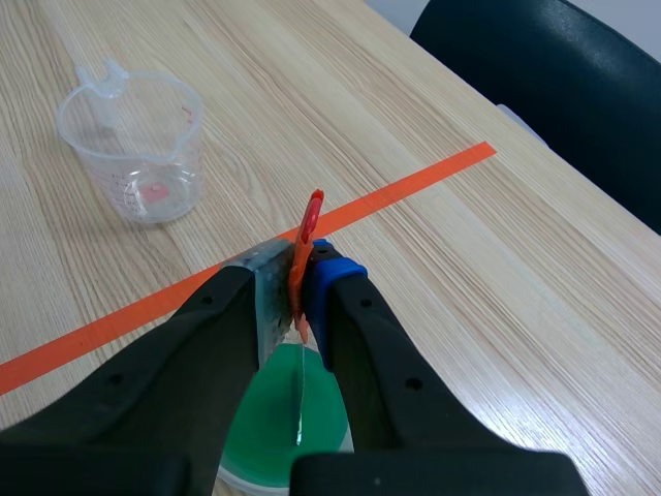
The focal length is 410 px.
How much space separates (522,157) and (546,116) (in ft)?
0.416

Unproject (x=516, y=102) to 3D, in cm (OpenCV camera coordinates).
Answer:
(24.5, -19.4, 54.3)

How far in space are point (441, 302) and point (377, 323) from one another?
25.1 cm

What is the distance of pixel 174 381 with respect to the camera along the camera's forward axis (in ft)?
0.228

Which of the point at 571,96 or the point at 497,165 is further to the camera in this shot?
the point at 571,96

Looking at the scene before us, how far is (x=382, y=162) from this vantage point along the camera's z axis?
40.0 cm

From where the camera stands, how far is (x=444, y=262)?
0.341 meters

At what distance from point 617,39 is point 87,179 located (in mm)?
582

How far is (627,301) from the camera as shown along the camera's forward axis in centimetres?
34.3

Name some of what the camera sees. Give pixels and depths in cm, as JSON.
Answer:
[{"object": "green liquid", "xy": [276, 420], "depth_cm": 24.0}]

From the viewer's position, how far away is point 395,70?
494mm

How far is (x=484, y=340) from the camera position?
1.002 ft

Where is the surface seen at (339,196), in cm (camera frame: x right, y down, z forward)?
(0.3, -4.4, 36.8)

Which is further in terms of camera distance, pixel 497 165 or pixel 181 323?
pixel 497 165

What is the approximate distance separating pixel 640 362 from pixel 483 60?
0.427 meters

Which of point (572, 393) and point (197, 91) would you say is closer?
point (572, 393)

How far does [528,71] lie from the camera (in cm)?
52.0

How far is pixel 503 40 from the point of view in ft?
1.747
